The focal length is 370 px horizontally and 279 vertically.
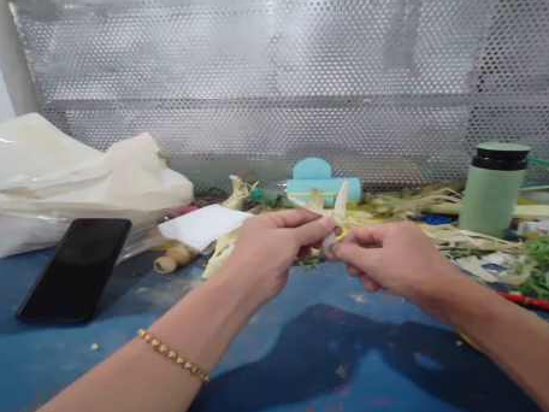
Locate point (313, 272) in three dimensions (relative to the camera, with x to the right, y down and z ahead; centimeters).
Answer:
(5.0, 11.1, 47.5)

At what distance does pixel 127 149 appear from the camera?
40.0cm

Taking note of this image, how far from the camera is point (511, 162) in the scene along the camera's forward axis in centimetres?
51.9

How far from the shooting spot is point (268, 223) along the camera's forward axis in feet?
1.11

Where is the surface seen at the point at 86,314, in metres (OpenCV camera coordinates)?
(-0.194, 0.147, 0.385)

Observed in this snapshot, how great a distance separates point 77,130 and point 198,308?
0.73m

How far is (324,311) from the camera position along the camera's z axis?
0.39m

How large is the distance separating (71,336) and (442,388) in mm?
330

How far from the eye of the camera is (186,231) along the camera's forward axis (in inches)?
20.82

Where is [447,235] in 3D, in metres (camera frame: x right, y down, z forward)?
(0.258, 0.058, 0.563)

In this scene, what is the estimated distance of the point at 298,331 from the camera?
359 millimetres

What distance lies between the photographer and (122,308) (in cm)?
40.0

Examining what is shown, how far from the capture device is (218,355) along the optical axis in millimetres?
271

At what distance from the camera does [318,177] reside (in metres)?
0.75
